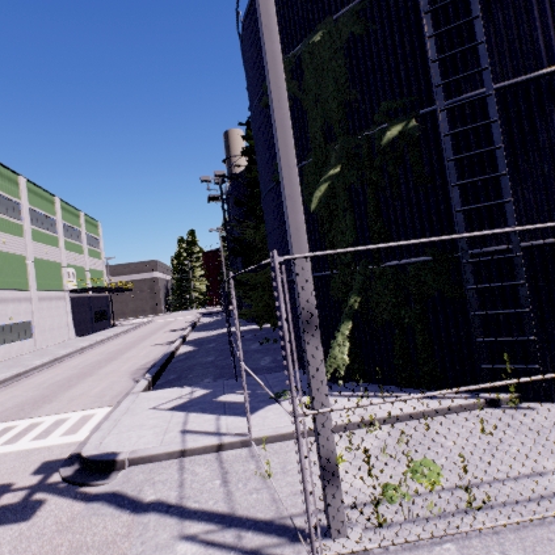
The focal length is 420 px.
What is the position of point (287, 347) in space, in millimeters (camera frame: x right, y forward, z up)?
(94, 4302, -698)

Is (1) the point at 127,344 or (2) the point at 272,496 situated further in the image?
(1) the point at 127,344

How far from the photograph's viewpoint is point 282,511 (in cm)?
539

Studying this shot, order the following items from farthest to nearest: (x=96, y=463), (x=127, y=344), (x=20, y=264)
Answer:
(x=20, y=264) > (x=127, y=344) > (x=96, y=463)

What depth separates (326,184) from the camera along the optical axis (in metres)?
9.51

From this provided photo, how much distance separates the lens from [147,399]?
454 inches

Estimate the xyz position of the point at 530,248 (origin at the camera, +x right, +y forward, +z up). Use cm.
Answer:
(474, 820, 56)

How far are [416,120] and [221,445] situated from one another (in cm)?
771

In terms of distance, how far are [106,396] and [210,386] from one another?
4054mm

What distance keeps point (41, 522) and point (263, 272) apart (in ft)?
62.6

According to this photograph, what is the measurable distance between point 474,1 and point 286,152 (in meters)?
6.40

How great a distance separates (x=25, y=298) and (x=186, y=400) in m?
29.4

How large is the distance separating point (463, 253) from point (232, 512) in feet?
20.5

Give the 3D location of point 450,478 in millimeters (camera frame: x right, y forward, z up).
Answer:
(2259, 5789, -2632)

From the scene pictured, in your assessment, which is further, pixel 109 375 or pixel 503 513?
pixel 109 375

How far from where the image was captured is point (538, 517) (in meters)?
4.59

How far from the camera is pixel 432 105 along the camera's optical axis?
8930 millimetres

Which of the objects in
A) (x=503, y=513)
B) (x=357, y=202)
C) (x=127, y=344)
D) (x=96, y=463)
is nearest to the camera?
(x=503, y=513)

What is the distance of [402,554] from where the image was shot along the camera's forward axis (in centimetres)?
438

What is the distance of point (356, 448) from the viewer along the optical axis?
6604mm

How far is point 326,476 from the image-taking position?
4564 mm

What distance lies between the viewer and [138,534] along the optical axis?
536cm
